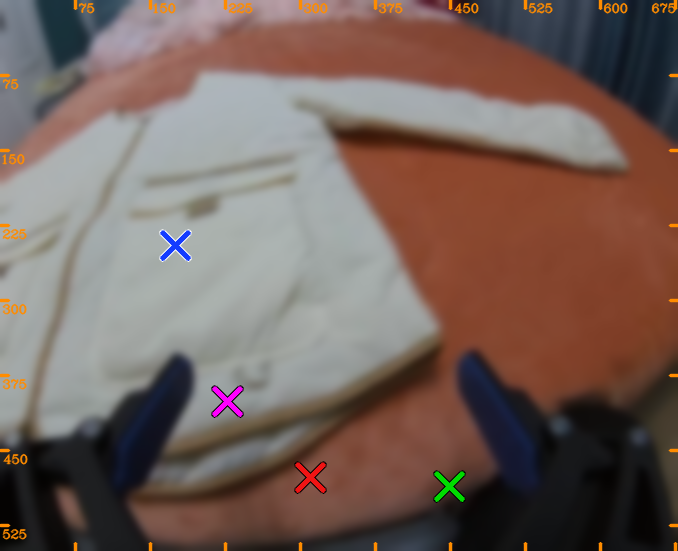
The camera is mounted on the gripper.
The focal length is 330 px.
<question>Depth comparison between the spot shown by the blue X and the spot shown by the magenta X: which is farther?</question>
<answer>the spot shown by the blue X</answer>
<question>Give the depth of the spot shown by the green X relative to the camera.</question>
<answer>15.6cm</answer>
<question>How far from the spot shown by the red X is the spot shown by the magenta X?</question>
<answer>6.5cm</answer>
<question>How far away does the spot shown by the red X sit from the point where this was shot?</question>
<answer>16.3cm</answer>
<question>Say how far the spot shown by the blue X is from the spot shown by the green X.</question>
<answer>25.9cm</answer>
